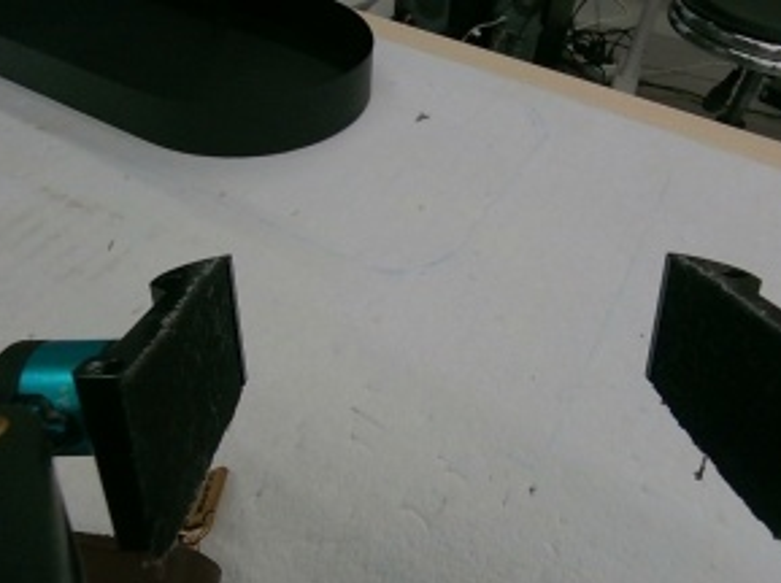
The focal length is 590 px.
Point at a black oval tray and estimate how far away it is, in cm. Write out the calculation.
Location: (225, 76)
Endpoints: (4, 78), (368, 78)
Apparent size = 368 − 4 = 364 px
True size ≈ 21.3 cm
Distance = focal length × true size / apparent size = 590 × 21.3 / 364 = 34.5 cm
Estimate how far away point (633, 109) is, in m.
0.375
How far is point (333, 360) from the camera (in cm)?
22.0
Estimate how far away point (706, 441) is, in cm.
9.5
